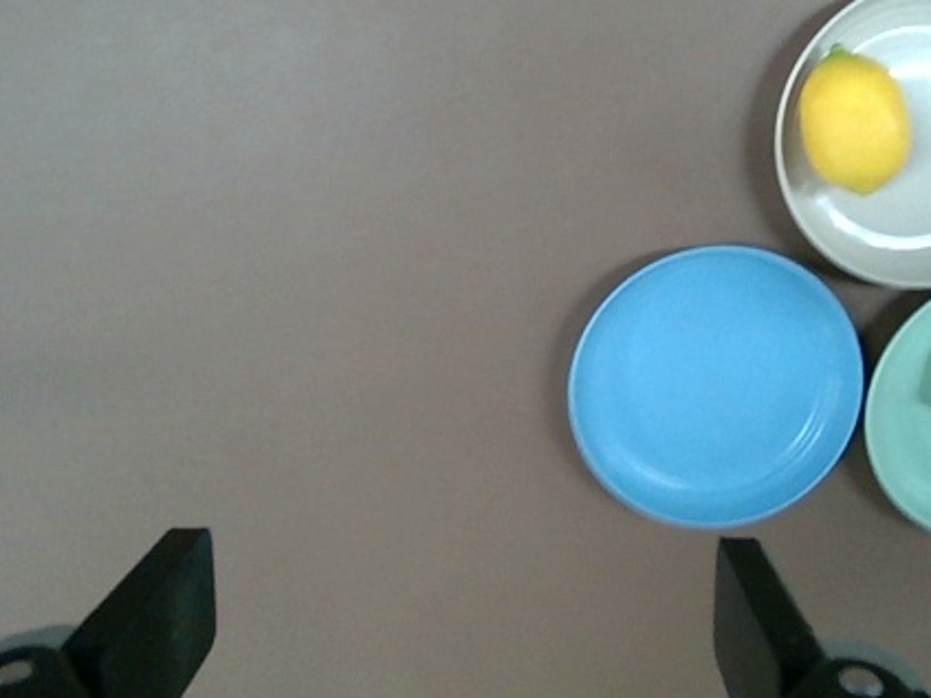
[request] Which way does the lemon travel if it's shoved inward, toward the photo's middle, right or left?
[reply] left
[request] Would you advise leaving a bigger empty area for the plate at x=716, y=388 than for the lemon on a desk?
[reply] yes
[request] If an object at the centre and the plate at x=716, y=388 were listed from left to right, would the plate at x=716, y=388 be listed after or before the centre object?
[reply] after
[request] Would the claim that the plate at x=716, y=388 is smaller than the lemon be incorrect for the real objects?
[reply] yes
